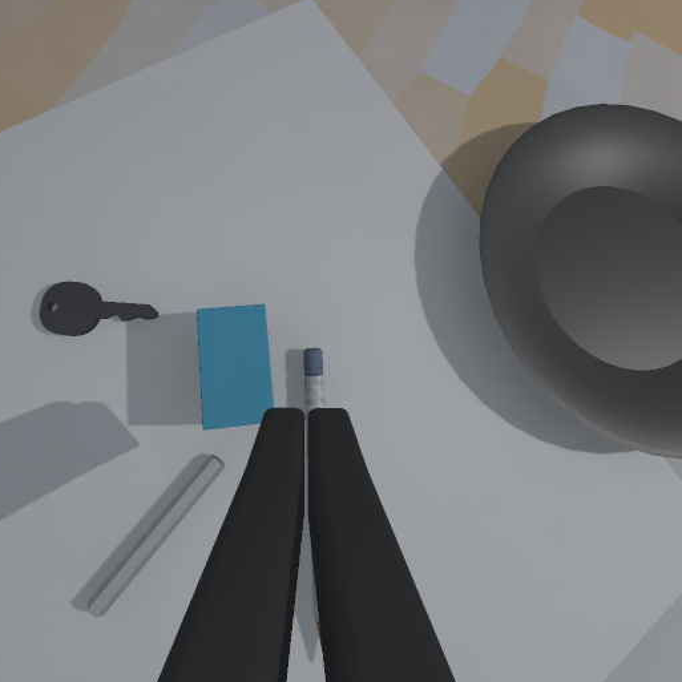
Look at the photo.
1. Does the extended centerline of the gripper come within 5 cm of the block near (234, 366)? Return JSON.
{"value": true}
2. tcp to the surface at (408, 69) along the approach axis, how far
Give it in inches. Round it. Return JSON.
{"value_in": 6}
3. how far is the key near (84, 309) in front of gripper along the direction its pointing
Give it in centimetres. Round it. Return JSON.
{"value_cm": 6}
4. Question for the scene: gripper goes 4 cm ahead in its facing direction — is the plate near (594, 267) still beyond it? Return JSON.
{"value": true}
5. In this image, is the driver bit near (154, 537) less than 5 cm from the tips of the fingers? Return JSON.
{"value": false}
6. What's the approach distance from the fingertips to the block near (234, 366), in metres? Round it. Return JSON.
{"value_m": 0.03}
